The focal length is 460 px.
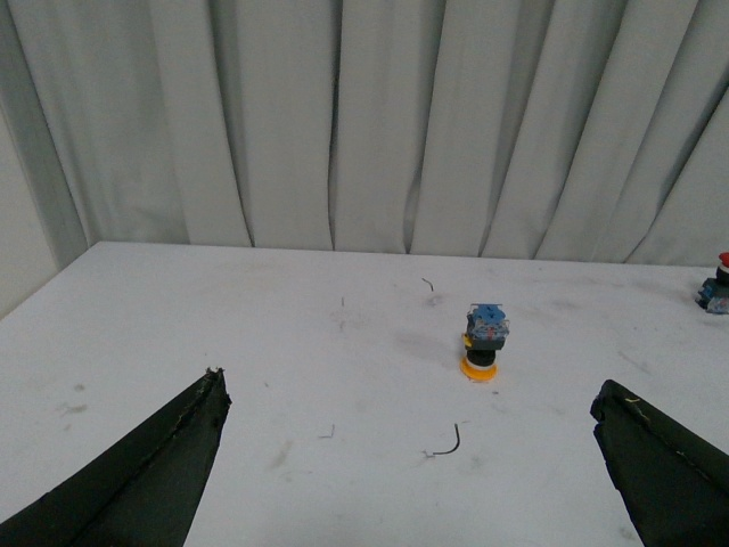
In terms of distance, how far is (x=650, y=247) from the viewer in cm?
68.4

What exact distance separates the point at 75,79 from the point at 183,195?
0.605 ft

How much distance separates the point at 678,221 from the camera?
651 millimetres

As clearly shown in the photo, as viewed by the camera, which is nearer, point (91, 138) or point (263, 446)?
point (263, 446)

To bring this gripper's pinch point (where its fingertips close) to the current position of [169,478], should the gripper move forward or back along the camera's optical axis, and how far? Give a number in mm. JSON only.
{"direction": "back", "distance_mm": 25}

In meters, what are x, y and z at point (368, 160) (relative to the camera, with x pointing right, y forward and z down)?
(0.004, 0.604, -0.159)

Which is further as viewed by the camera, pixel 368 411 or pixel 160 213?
pixel 160 213

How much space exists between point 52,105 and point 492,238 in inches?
24.39

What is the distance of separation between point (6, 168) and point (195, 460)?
0.614 m

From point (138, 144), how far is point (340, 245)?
12.31 inches

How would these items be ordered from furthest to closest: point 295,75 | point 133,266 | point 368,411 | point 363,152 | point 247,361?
point 133,266, point 363,152, point 295,75, point 247,361, point 368,411

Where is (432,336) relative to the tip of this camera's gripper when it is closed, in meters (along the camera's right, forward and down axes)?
(0.070, 0.433, 0.045)

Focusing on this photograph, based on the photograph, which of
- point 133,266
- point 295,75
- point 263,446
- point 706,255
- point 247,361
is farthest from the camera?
point 706,255

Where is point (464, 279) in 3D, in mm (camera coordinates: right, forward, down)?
(141, 649, 0)

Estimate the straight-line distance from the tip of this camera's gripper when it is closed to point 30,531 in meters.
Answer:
0.069

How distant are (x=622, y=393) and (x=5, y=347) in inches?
23.80

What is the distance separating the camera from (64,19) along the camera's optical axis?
0.519 m

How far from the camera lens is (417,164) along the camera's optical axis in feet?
2.007

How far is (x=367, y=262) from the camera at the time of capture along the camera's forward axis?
2.234 ft

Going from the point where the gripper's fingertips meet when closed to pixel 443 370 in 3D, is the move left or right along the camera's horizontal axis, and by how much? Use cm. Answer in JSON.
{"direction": "right", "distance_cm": 7.5}

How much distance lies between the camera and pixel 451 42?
513 millimetres

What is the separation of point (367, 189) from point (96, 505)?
0.593 metres

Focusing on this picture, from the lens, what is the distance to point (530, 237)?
0.683 m

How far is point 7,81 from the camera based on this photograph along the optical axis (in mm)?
524

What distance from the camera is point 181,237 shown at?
2.325 ft

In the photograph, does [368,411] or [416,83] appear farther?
[416,83]

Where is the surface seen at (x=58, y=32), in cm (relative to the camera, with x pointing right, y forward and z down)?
(-35.9, 52.7, -29.0)
